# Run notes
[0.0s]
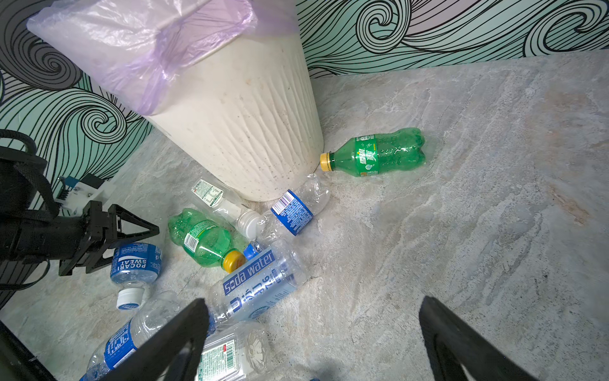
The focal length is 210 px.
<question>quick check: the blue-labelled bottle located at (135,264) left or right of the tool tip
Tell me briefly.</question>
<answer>Easy: left.</answer>
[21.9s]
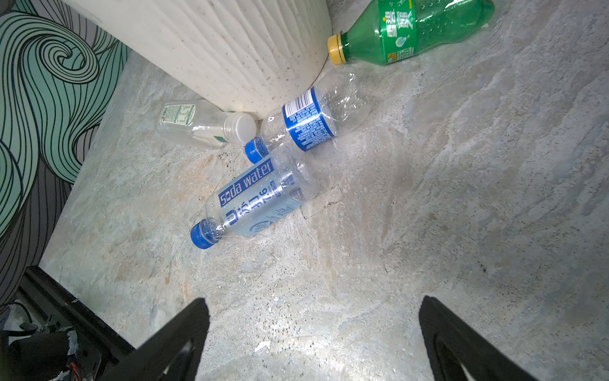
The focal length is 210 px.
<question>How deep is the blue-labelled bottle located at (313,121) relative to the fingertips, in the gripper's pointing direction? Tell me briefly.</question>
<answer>16.9 cm in the pointing direction.</answer>
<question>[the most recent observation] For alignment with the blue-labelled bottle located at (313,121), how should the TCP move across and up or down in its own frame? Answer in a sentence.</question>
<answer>Move 0.3 cm right and 4.4 cm up.</answer>
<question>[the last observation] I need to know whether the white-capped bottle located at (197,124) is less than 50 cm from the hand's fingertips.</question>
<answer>Yep</answer>
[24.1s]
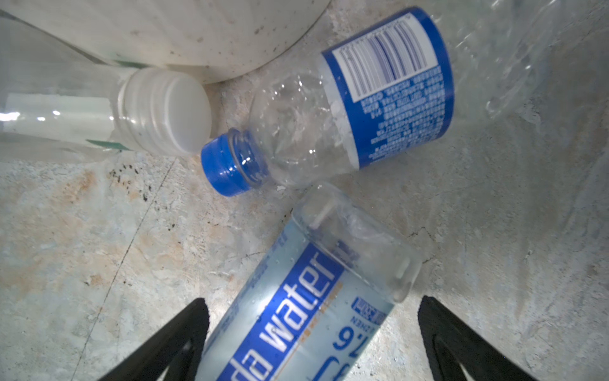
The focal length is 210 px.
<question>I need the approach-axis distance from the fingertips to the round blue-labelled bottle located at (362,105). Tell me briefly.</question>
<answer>Around 2.4 cm forward.</answer>
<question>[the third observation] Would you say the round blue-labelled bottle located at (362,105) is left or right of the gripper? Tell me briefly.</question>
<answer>Right, judging by the image.</answer>
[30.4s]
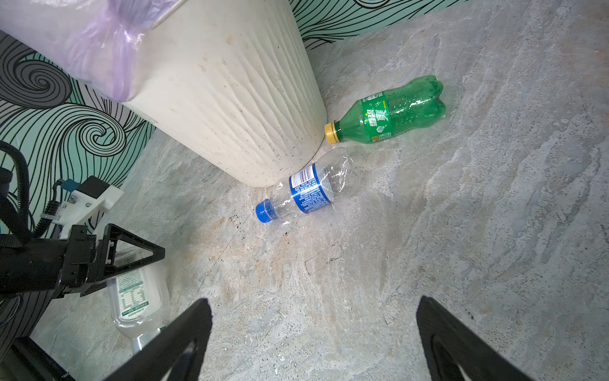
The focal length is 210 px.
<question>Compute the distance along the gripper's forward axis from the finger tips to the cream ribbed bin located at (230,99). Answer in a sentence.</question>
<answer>The cream ribbed bin located at (230,99) is 18.5 cm ahead.</answer>
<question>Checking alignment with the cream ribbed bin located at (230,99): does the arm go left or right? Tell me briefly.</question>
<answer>Left, no doubt.</answer>
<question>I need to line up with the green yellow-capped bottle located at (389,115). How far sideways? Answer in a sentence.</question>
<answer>My estimate is 10.2 cm right.</answer>
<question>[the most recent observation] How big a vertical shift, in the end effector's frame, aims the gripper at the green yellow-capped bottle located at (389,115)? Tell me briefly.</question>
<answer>Around 3.9 cm up, I think.</answer>
